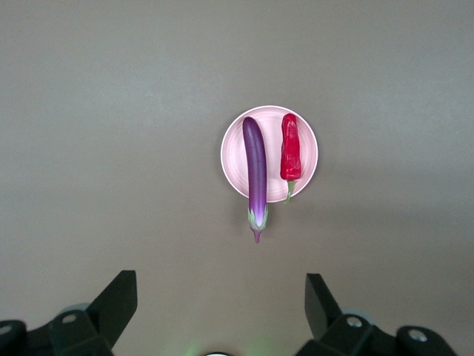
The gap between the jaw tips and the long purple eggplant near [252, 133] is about 0.428 metres.
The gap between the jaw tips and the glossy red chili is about 0.426 metres.
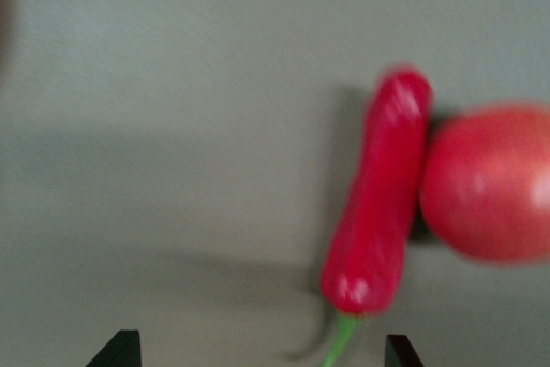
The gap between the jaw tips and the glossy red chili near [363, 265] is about 0.075 metres.
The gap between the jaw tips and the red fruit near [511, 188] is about 0.122 metres.
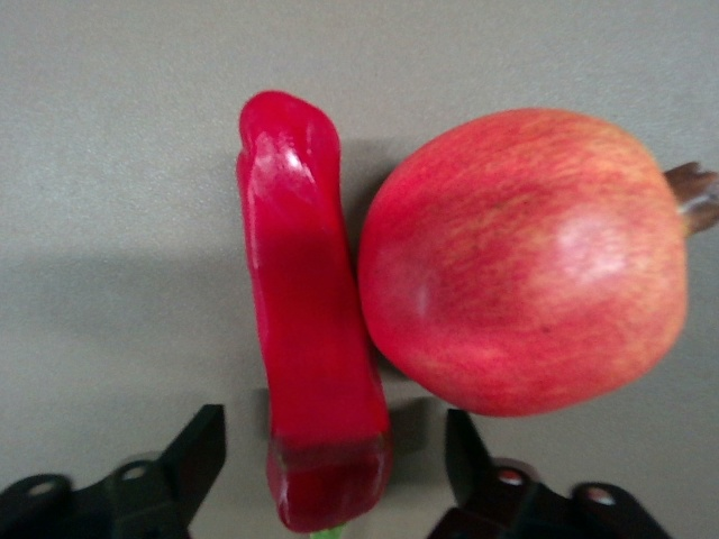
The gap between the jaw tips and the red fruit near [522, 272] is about 0.111 metres.
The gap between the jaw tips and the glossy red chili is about 0.038 metres.
